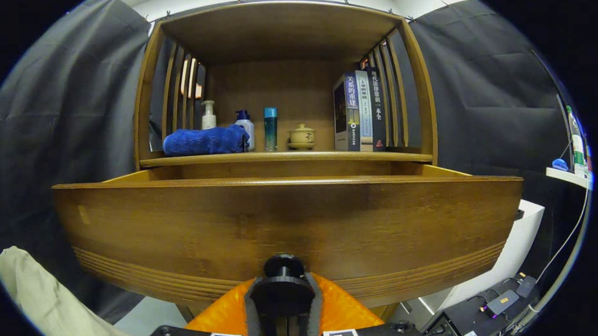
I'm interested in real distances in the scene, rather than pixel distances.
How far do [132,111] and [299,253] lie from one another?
125.2 centimetres

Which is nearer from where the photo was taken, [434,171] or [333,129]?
[434,171]

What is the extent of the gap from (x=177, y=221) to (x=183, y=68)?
1.751ft

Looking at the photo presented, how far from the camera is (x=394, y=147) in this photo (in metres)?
0.499

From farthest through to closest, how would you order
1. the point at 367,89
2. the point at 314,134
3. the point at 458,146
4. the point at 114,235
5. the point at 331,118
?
the point at 458,146 > the point at 331,118 > the point at 314,134 > the point at 367,89 > the point at 114,235

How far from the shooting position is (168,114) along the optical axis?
424mm

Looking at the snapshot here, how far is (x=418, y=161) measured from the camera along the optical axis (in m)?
0.358

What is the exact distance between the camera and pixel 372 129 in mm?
538

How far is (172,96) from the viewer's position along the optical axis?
1.432 ft

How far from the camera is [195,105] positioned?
0.581m

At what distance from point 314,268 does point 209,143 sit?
351 mm

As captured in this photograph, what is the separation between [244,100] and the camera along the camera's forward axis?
2.209 feet

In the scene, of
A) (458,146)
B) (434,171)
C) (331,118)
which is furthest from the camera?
(458,146)

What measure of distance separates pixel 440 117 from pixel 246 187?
1.415m

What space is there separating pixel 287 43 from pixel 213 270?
2.193 ft

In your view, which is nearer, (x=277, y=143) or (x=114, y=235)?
(x=114, y=235)

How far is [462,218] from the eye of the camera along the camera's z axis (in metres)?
0.151

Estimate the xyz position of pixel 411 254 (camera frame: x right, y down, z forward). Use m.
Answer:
(0.099, 0.081, 0.149)

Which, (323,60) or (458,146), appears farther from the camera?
(458,146)

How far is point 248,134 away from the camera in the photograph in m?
0.556

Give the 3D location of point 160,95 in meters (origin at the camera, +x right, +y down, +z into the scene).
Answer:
(-0.798, -0.529, 0.999)

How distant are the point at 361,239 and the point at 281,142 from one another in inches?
23.12

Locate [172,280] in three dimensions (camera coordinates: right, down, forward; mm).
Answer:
(-112, 112, 139)
